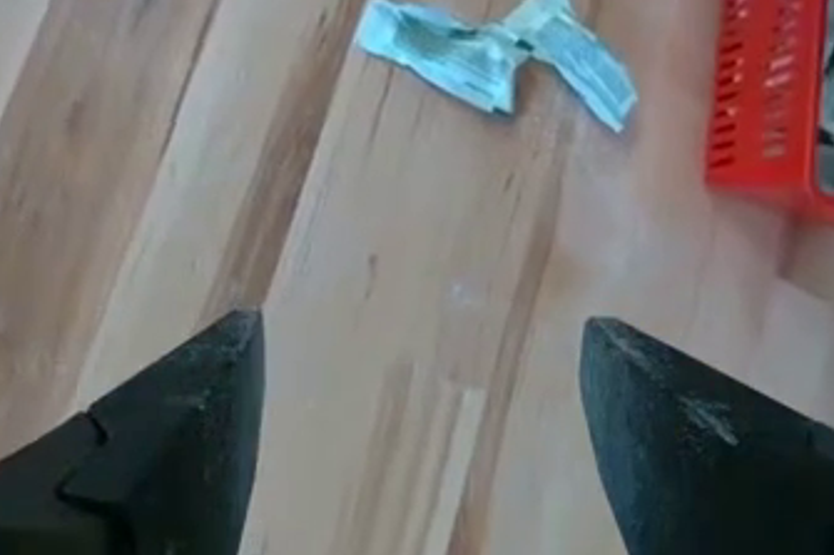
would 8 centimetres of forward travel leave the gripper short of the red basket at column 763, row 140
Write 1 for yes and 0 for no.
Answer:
1
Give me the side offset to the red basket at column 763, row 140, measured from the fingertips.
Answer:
14.2 centimetres to the right
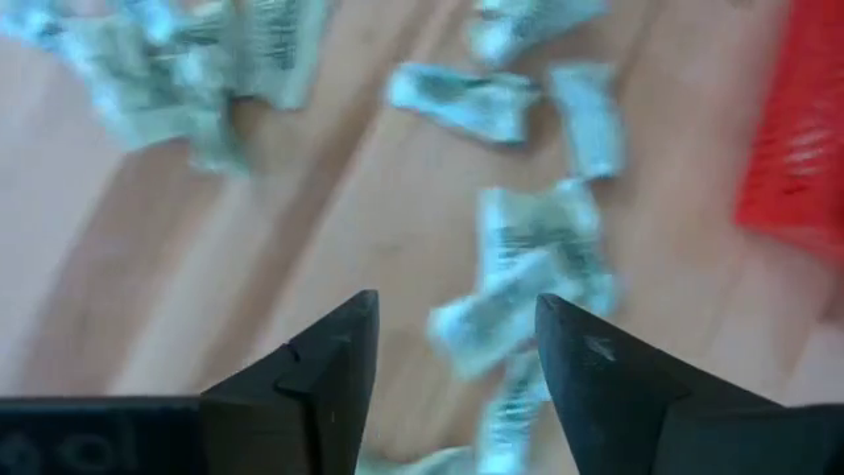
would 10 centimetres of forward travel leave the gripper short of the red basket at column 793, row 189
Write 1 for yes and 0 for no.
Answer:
0
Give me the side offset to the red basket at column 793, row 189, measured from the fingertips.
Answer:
13.0 centimetres to the right
